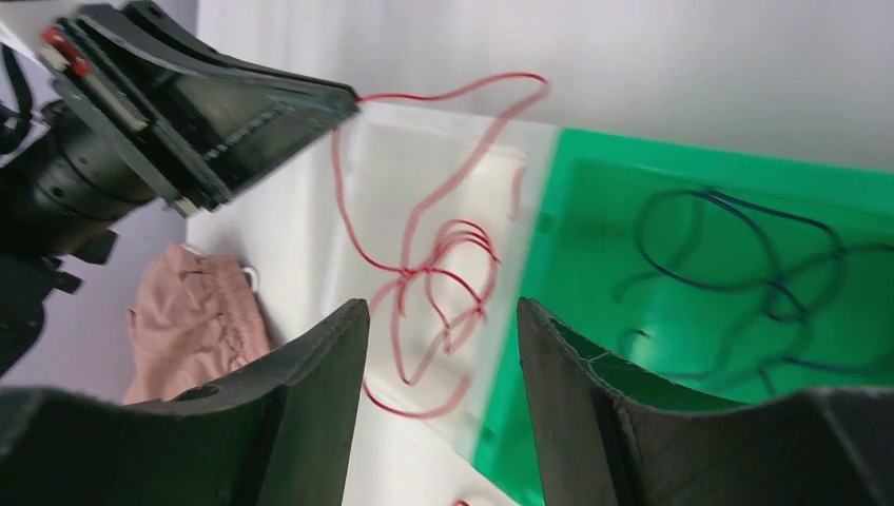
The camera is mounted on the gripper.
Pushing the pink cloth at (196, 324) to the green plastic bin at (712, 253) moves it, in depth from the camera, closer
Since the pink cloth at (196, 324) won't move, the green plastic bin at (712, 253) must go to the left in the image to meet it.
